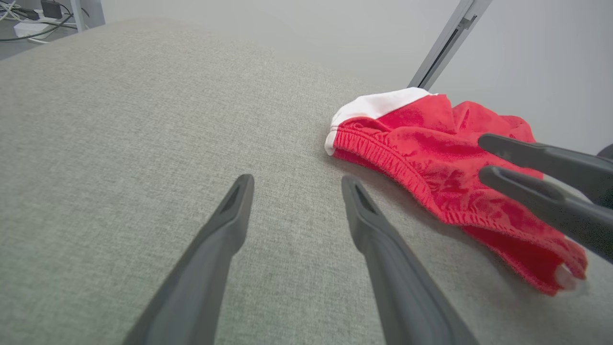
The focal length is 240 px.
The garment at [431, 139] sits 19.8cm from the camera.
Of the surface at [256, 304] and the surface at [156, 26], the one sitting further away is the surface at [156, 26].
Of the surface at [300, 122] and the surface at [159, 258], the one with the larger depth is the surface at [300, 122].
